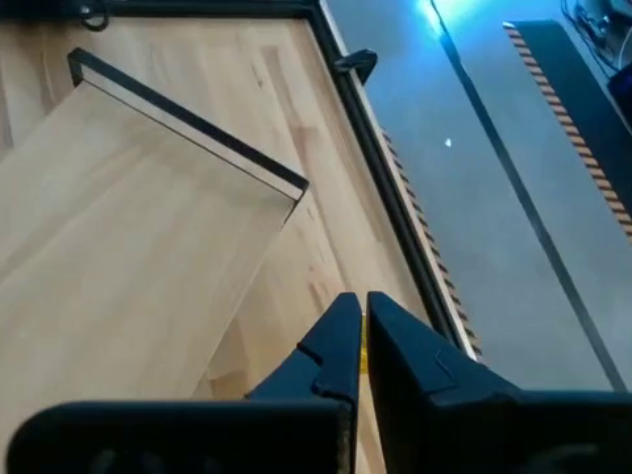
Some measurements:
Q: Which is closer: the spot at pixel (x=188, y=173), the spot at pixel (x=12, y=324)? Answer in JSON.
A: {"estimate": "spot at pixel (x=12, y=324)"}
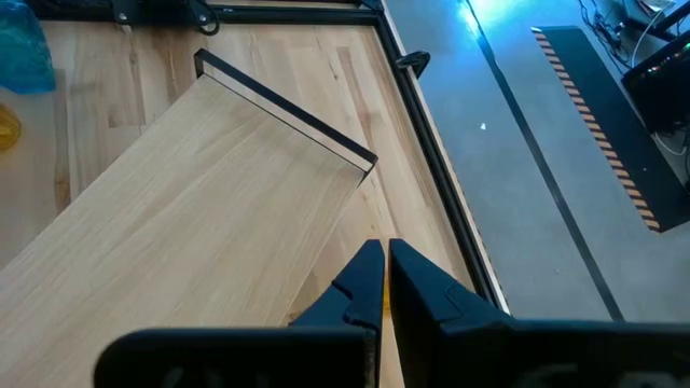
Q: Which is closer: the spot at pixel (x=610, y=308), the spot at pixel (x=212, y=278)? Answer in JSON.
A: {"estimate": "spot at pixel (x=212, y=278)"}
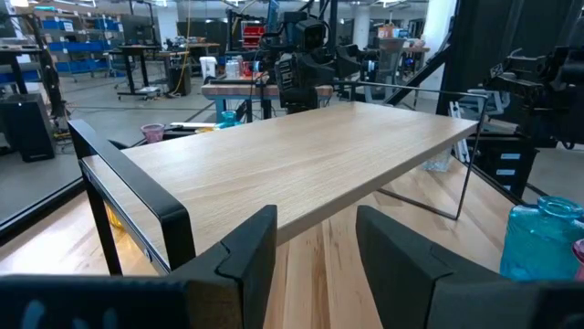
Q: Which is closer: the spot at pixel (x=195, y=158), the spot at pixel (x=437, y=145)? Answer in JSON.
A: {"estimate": "spot at pixel (x=195, y=158)"}
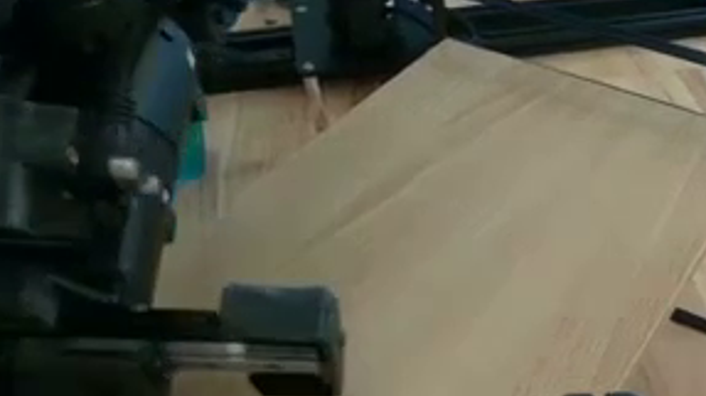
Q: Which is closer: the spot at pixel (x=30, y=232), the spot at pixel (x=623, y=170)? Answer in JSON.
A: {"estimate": "spot at pixel (x=30, y=232)"}
